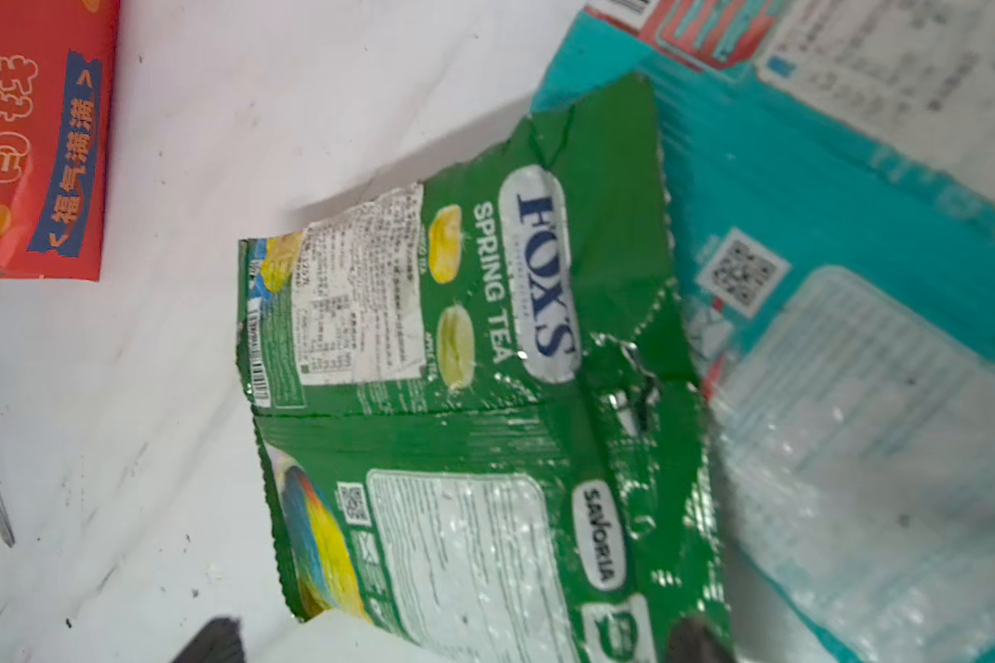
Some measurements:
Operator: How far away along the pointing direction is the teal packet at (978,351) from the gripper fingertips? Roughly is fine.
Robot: I'd say 1 inch.
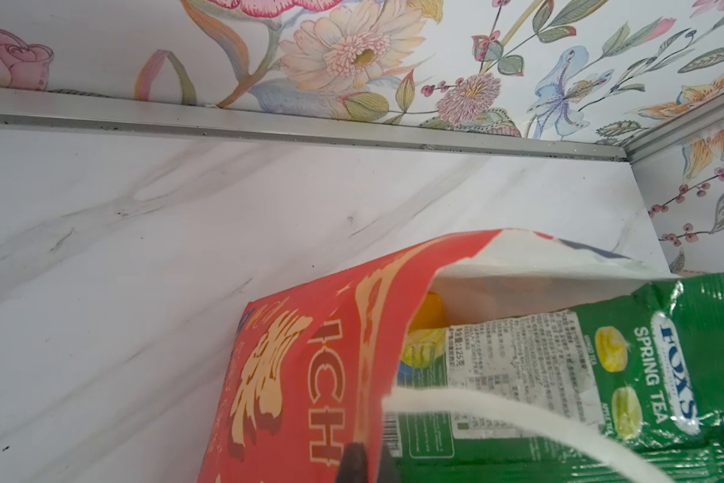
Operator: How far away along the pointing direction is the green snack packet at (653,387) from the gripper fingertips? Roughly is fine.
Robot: I'd say 2 inches.
